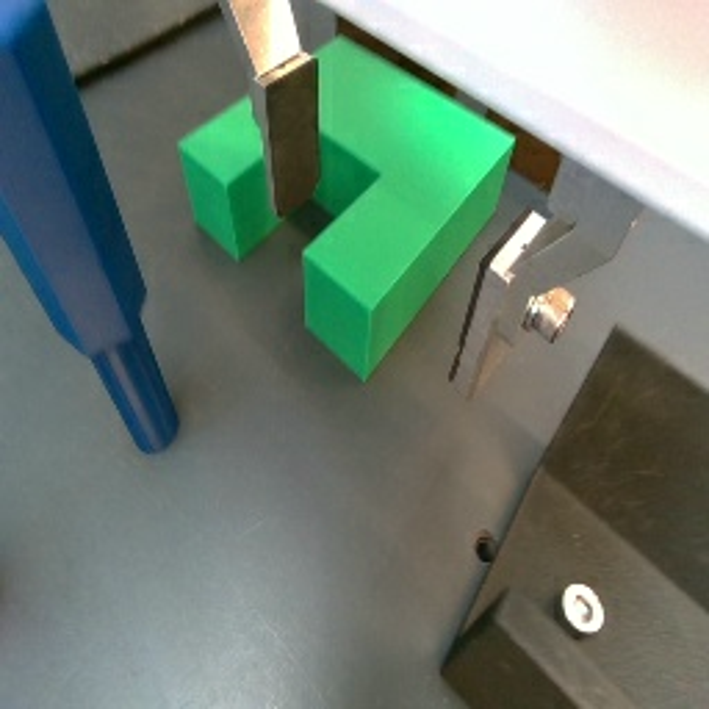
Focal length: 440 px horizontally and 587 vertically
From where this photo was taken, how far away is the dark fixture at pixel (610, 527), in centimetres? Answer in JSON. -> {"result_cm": 13.0}
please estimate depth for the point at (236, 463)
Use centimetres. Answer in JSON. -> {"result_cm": 14.3}
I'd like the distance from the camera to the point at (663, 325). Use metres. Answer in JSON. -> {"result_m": 0.179}
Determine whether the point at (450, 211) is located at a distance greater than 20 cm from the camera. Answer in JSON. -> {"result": false}
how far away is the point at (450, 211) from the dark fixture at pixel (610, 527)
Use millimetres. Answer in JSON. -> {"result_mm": 94}
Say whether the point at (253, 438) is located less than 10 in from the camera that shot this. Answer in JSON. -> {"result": true}
